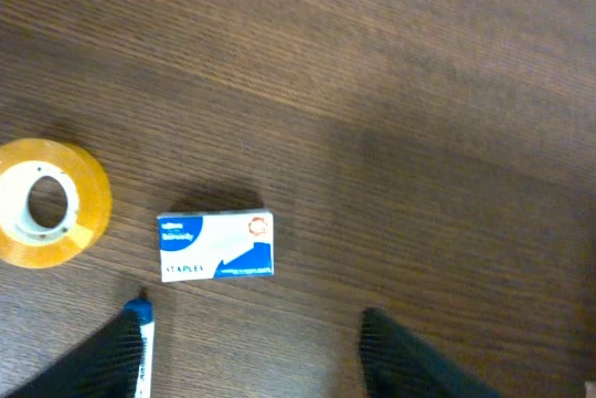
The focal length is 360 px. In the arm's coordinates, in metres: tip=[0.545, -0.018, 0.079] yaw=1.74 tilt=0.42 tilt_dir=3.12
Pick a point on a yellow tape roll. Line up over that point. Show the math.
Yellow tape roll: pixel (32, 247)
Where the gripper would land: (240, 266)
Gap right in the picture ~ -0.090 m
Gap up in the picture ~ 0.010 m
Picture right, in the arm's axes = (cos(yaw), sin(yaw)) = (cos(1.74), sin(1.74)) = (-0.168, 0.986)
Picture up, in the arm's axes = (-sin(yaw), cos(yaw)) = (-0.986, -0.168)
Move = gap right * picture right + gap up * picture up = -0.090 * (-0.168, 0.986) + 0.010 * (-0.986, -0.168) = (0.005, -0.090) m
New position = tip + move = (0.545, -0.018) + (0.005, -0.090) = (0.550, -0.108) m
Distance to move = sqrt(0.005**2 + (-0.090)**2) = 0.090 m
Lined up before moving (within 0.02 m)? 0.090 >= 0.02, so no
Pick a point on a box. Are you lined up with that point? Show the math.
Box: pixel (216, 244)
Where the gripper would land: (240, 266)
Gap right in the picture ~ -0.010 m
Gap up in the picture ~ 0.011 m
Picture right, in the arm's axes = (cos(yaw), sin(yaw)) = (cos(1.74), sin(1.74)) = (-0.168, 0.986)
Picture up, in the arm's axes = (-sin(yaw), cos(yaw)) = (-0.986, -0.168)
Move = gap right * picture right + gap up * picture up = -0.010 * (-0.168, 0.986) + 0.011 * (-0.986, -0.168) = (-0.009, -0.012) m
New position = tip + move = (0.545, -0.018) + (-0.009, -0.012) = (0.536, -0.030) m
Distance to move = sqrt((-0.009)**2 + (-0.012)**2) = 0.015 m
Lined up (within 0.02 m)? 0.015 < 0.02, so yes
